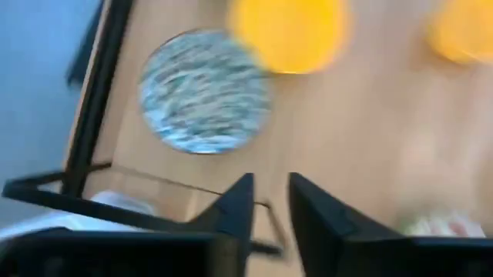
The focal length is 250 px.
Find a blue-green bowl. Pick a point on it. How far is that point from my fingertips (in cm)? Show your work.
Where the fingertips would meet: pixel (272, 184), depth ≈ 11.0 cm
Blue-green bowl: pixel (204, 91), depth ≈ 25.9 cm
Forward = object depth - fingertip depth = 25.9 - 11.0 = 14.9 cm
Right of the fingertips ≈ -5.6 cm
Down from the fingertips ≈ -7.1 cm
Total distance = √(forward² + right² + down²) = √(14.9² + (-5.6)² + (-7.1)²) = 17.4 cm
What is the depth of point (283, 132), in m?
0.35
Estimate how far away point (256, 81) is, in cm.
24.7
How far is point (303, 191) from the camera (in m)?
0.08
